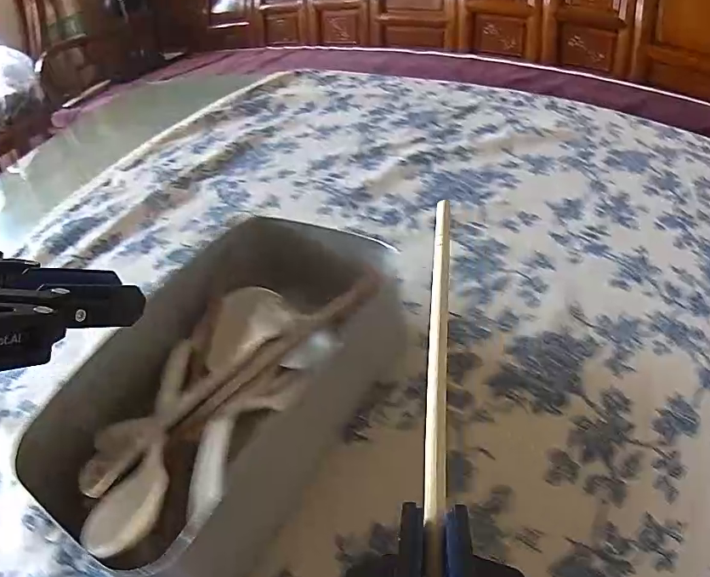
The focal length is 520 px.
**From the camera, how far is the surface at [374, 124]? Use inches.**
22.4 inches.

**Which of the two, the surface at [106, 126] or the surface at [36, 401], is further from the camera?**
The surface at [106, 126].

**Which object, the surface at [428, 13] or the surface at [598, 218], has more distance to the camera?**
The surface at [428, 13].

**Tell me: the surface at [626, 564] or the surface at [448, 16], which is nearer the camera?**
The surface at [626, 564].

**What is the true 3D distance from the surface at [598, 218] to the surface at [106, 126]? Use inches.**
30.0 inches.

